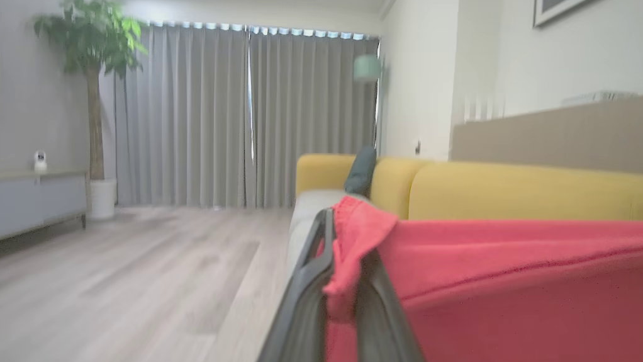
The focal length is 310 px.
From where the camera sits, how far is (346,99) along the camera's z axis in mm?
3715

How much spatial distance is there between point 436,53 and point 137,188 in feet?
11.236

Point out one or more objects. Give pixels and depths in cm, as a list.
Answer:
- potted plant (92, 46): 265.9 cm
- dark cushion (360, 172): 248.8 cm
- low cabinet (4, 203): 183.7 cm

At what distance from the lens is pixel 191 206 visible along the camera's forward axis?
367.6cm

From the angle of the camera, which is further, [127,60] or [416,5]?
[127,60]

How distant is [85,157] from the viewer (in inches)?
119.09

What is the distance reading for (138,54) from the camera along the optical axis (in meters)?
3.105

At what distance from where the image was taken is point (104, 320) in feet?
4.034

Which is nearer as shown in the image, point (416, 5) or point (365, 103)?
point (416, 5)

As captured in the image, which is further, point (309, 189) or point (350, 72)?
point (350, 72)

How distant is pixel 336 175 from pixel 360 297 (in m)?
2.717

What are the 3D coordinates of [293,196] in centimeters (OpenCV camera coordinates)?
(-33.7, 18.4, 375.4)

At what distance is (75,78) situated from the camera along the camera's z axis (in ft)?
9.488

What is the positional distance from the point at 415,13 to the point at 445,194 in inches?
77.50

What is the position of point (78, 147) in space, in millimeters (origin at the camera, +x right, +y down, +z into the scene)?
(-2267, -312, 2934)

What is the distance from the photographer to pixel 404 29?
9.141 feet

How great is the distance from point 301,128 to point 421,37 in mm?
1747

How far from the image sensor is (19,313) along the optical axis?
1.243 metres
